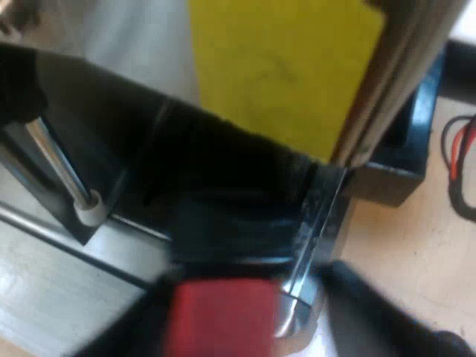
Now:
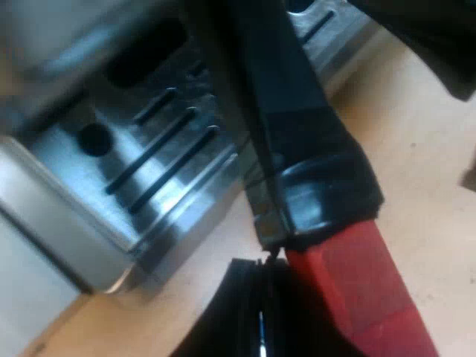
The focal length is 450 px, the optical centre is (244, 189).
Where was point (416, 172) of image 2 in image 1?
out of view
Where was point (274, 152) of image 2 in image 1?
moved
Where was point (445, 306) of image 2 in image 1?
out of view
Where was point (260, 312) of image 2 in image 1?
on the gripper
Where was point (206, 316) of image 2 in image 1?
on the gripper
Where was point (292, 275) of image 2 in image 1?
on the gripper
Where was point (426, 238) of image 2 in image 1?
out of view
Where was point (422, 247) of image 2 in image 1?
out of view
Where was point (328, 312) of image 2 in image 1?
on the gripper
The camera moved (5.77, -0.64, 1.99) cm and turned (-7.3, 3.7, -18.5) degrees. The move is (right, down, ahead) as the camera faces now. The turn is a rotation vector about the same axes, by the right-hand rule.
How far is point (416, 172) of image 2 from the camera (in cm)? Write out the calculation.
In image 1: out of view, so can't triangulate
Depth: about 33.7 cm
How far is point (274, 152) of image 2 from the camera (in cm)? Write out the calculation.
In image 1: it moved, so can't triangulate
Depth: about 9.9 cm
